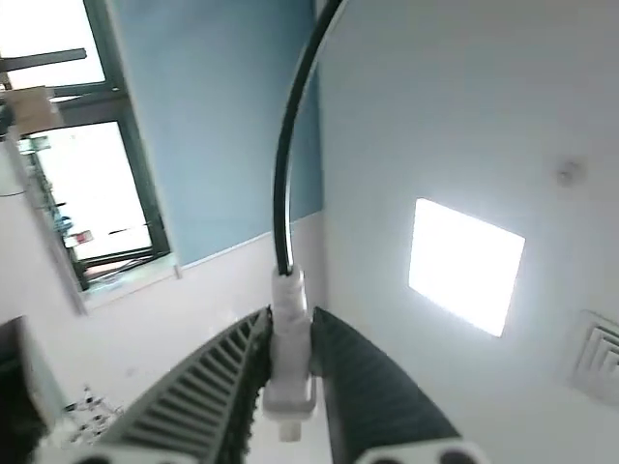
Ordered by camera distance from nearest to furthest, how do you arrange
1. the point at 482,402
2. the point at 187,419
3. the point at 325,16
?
the point at 187,419
the point at 325,16
the point at 482,402

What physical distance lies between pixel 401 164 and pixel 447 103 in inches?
14.79

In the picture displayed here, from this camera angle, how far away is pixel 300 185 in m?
2.46

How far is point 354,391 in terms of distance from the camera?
0.307ft

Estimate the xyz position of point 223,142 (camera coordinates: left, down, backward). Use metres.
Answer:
(0.411, -0.434, -2.086)

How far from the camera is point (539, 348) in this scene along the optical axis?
1777mm

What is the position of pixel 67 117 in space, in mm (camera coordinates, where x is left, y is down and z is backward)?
(995, -475, -1798)

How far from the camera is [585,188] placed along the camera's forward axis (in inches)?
55.78

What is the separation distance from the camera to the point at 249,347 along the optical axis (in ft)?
0.35

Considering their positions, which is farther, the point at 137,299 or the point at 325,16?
the point at 137,299

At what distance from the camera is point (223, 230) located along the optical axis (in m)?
2.29

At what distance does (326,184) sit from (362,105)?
58.2cm

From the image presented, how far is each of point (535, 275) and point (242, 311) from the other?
162.5cm

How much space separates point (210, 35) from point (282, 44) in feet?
1.17

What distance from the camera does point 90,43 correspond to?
175.8cm

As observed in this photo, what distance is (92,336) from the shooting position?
7.193ft

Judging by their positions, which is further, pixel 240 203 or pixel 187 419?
pixel 240 203

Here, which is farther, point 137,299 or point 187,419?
point 137,299

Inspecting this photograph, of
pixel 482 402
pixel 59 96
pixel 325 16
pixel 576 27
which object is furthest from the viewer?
pixel 482 402

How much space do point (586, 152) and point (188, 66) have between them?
154.0 centimetres

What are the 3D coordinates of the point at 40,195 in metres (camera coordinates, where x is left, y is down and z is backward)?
(1.127, -0.157, -1.831)

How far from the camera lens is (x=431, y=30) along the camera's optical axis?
1.65 m

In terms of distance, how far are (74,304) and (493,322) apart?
6.227 feet
